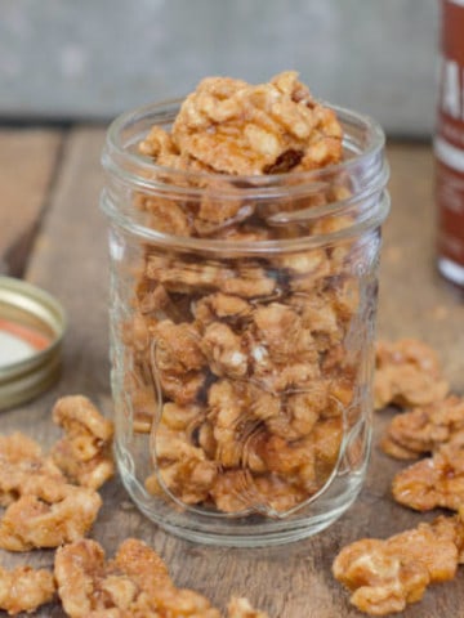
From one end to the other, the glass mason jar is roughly 4.3 inches.
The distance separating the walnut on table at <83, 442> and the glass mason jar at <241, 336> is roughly 2.8 inches.
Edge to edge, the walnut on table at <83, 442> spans 0.7 inches.
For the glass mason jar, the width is 2.5 inches.
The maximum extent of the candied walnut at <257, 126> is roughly 1.6 inches.
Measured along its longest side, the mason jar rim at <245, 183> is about 2.7 inches.
